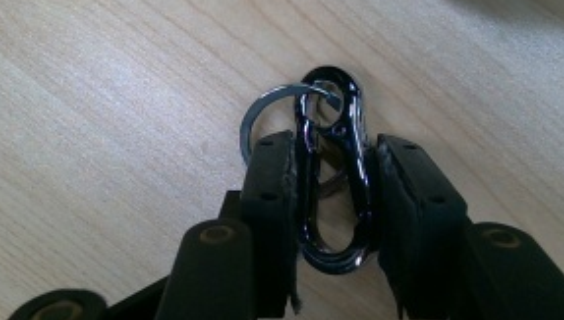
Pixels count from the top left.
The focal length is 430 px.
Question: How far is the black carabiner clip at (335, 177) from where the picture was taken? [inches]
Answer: 3.8 inches.

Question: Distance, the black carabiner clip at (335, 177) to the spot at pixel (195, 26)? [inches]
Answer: 2.1 inches.

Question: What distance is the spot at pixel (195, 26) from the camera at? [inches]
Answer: 4.3 inches.

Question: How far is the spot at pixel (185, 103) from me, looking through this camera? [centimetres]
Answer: 11.3 centimetres.

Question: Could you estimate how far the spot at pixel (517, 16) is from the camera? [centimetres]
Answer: 10.0 centimetres.

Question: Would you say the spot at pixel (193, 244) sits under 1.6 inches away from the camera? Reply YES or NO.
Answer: NO.

